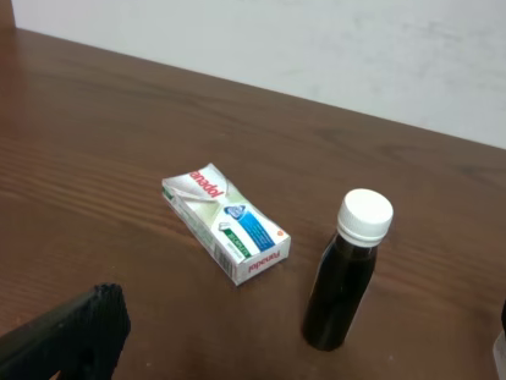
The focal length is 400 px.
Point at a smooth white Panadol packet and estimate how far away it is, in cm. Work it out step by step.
Pixel: (242, 238)
Endpoints: (198, 240), (246, 200)
Span in pixels = sqrt((246 - 198)^2 + (240 - 200)^2) = 62 px
True span: about 4.9 cm
Distance = focal length * true span / span in pixels = 400 * 4.9 / 62 = 31.6 cm
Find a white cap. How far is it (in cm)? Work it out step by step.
Pixel: (367, 208)
Endpoints: (354, 243), (374, 192)
Span in pixels = sqrt((374 - 354)^2 + (243 - 192)^2) = 55 px
True span: about 3.2 cm
Distance = focal length * true span / span in pixels = 400 * 3.2 / 55 = 23.3 cm
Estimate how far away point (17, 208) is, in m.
0.320
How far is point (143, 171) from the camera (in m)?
0.391
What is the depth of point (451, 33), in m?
0.534
